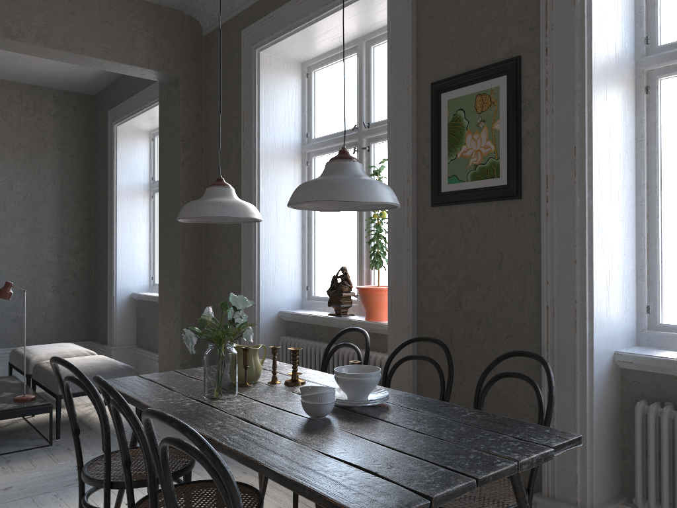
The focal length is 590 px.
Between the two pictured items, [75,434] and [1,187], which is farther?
[1,187]

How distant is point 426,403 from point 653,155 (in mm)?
1425

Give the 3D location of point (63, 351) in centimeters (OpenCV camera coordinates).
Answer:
(-266, 86, 519)

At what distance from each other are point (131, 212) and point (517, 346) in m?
5.33

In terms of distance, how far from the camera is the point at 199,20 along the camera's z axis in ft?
15.9

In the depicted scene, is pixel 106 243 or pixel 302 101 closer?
pixel 302 101

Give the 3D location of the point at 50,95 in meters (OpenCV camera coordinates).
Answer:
(-3.68, -1.86, 6.89)

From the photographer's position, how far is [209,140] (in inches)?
189

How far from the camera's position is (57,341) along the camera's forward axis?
272 inches

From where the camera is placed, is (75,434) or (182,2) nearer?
(75,434)

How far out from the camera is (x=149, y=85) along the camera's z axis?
582 cm

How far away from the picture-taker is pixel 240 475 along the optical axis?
3.46 metres

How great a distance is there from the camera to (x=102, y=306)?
6.90 meters

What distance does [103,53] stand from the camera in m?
4.37

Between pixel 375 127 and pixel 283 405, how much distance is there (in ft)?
7.02

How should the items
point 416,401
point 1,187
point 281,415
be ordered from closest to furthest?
point 281,415 → point 416,401 → point 1,187

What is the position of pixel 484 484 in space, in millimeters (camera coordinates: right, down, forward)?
(308, 589, 1496)

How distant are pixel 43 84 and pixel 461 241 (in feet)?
19.9

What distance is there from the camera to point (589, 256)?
2285 mm

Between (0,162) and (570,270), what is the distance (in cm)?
656

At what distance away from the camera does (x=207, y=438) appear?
1827mm

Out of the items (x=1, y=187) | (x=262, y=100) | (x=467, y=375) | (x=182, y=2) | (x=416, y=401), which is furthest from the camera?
(x=1, y=187)

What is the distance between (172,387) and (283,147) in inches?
89.3
